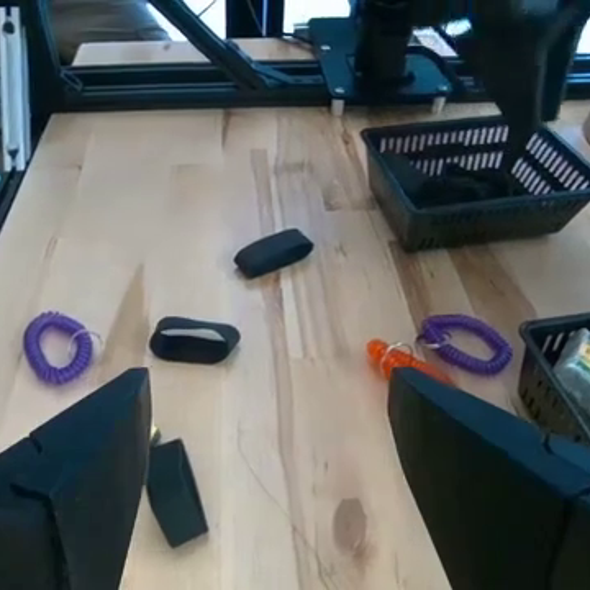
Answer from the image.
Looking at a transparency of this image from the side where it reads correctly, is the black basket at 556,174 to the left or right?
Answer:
right
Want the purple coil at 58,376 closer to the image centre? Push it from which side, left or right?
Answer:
left
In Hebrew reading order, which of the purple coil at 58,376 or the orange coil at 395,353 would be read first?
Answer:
the orange coil
